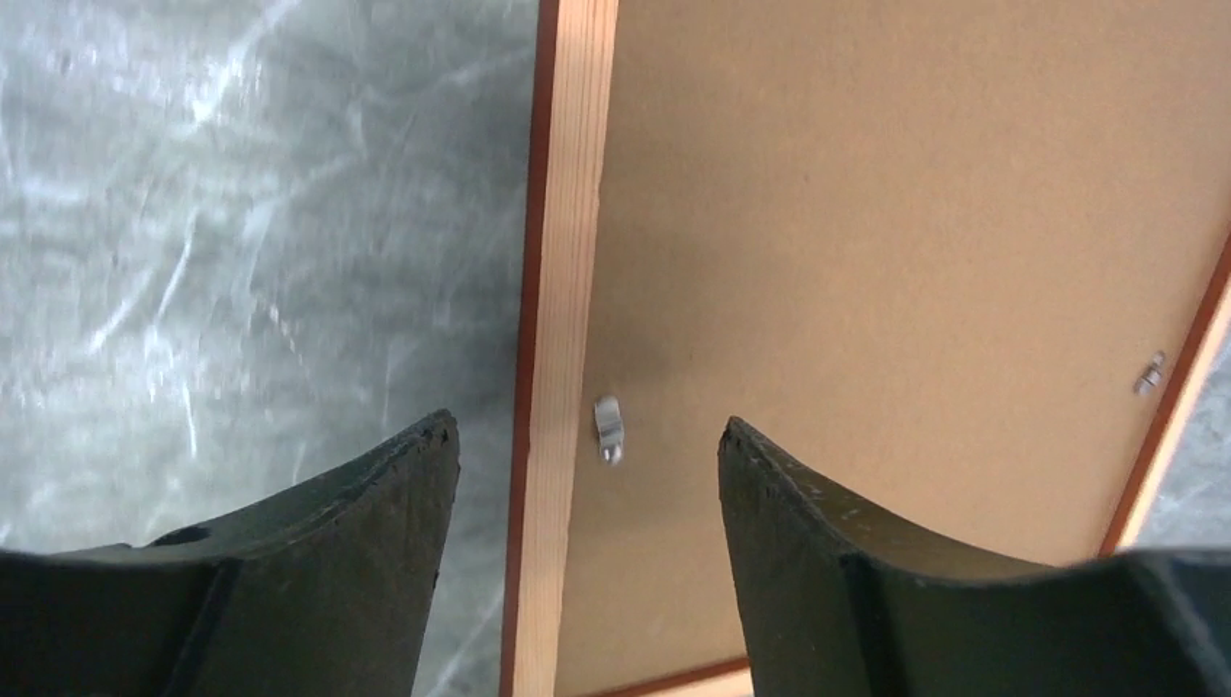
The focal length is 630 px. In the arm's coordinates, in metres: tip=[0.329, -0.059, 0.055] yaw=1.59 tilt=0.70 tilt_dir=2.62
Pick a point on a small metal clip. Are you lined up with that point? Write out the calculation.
Small metal clip: at (608, 424)
Spot straight below the gripper: (549, 384)
Error right in the picture ≈ 0.020 m
Error up in the picture ≈ -0.015 m
Picture right, in the arm's axes = (cos(yaw), sin(yaw)) = (cos(1.59), sin(1.59)) = (-0.019, 1.000)
Picture up, in the arm's axes = (-sin(yaw), cos(yaw)) = (-1.000, -0.019)
Move = error right · picture right + error up · picture up = 0.020 · (-0.019, 1.000) + (-0.015) · (-1.000, -0.019) = (0.015, 0.020) m
New position = tip + move = (0.329, -0.059) + (0.015, 0.020) = (0.344, -0.039) m
Length of the move = √(0.015² + 0.020²) = 0.025 m
Lined up (within 0.02 m)? 0.025 ≥ 0.02, so no
